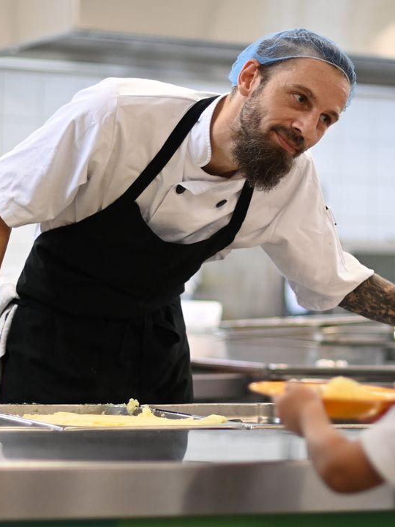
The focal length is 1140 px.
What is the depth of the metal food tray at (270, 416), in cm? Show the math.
Endpoints: (152, 407), (366, 424)
Physical size: about 33.4 cm
Apparent size = sqrt((366 - 152)^2 + (424 - 407)^2) = 215 px
Distance from the camera = focal length * physical size / apparent size = 1140 * 33.4 / 215 = 177.1 cm
